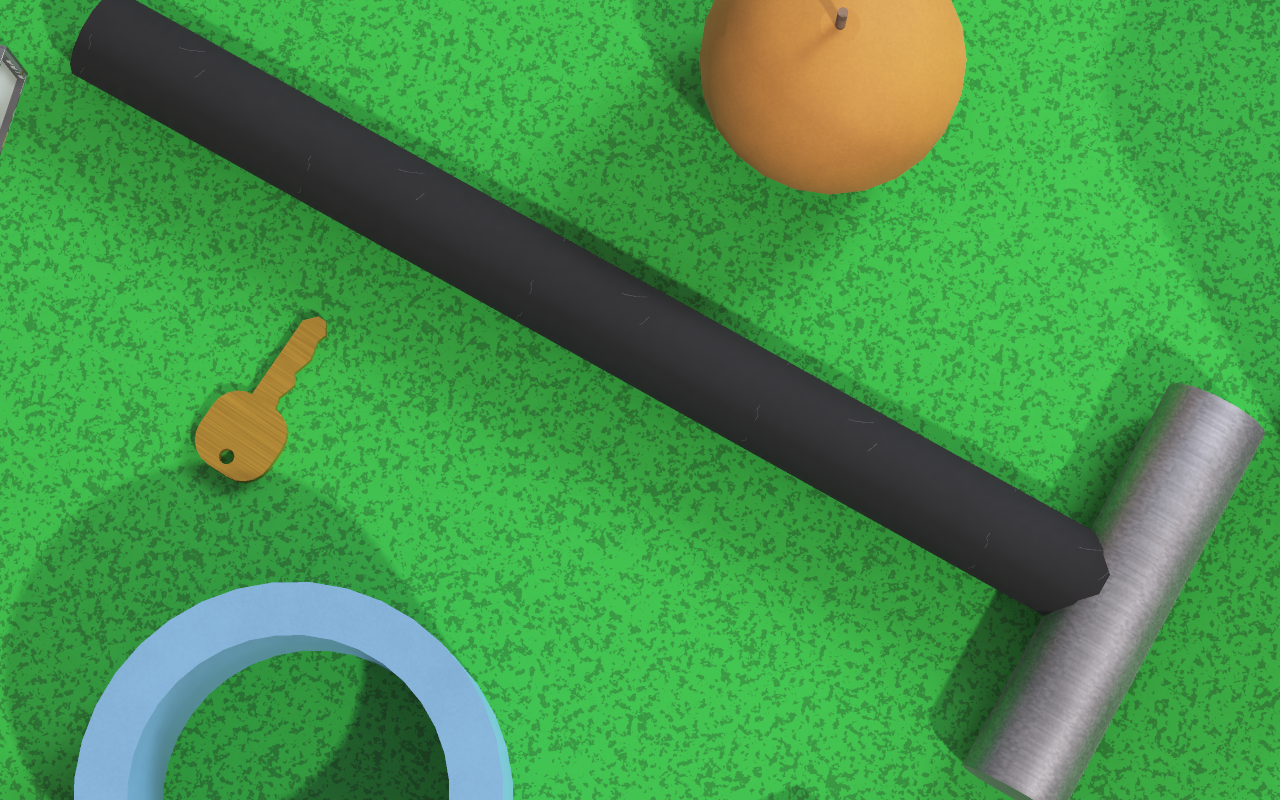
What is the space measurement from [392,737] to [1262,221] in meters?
0.262

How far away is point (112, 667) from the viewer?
0.708 m

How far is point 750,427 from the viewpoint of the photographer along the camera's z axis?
0.695 meters

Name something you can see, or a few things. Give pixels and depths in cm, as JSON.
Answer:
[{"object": "key", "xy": [257, 413], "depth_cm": 71.6}]

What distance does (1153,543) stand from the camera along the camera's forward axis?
68.6 cm

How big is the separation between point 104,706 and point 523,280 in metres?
0.147

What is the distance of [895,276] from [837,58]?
76 millimetres

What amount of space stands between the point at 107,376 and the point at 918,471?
210 millimetres

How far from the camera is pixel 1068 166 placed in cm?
72.9

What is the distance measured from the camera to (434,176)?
27.82 inches

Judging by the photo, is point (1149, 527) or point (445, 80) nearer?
point (1149, 527)

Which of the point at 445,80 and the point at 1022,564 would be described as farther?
the point at 445,80

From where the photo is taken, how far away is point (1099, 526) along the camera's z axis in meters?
0.695

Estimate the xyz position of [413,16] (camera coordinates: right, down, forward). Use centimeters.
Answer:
(-6.0, -10.1, 73.7)

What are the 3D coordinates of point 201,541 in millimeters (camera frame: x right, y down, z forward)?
(-112, 36, 714)

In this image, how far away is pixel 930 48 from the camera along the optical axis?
0.678 metres

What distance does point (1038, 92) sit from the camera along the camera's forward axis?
2.403 feet
